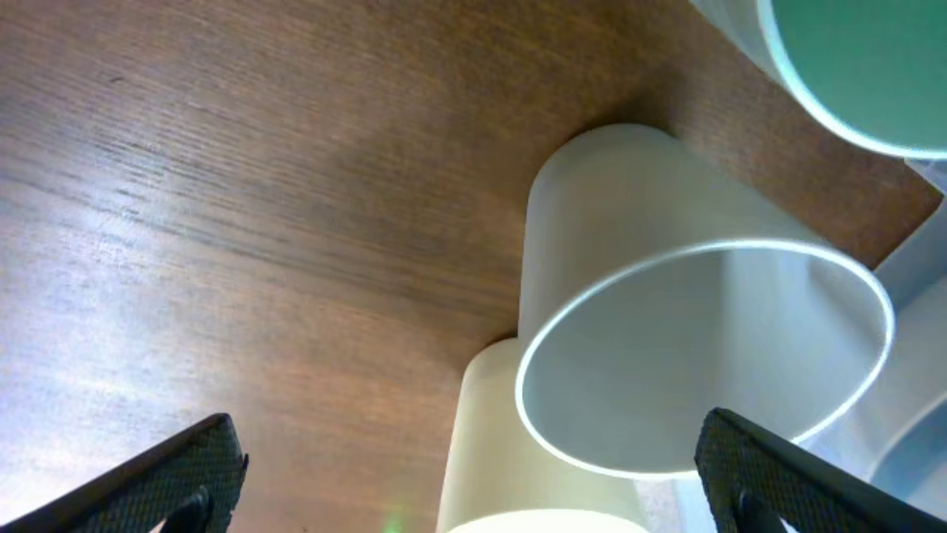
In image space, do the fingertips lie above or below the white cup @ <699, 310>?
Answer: below
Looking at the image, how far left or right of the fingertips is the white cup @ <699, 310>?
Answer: 7.1 cm right
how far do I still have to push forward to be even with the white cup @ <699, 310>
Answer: 5.9 cm
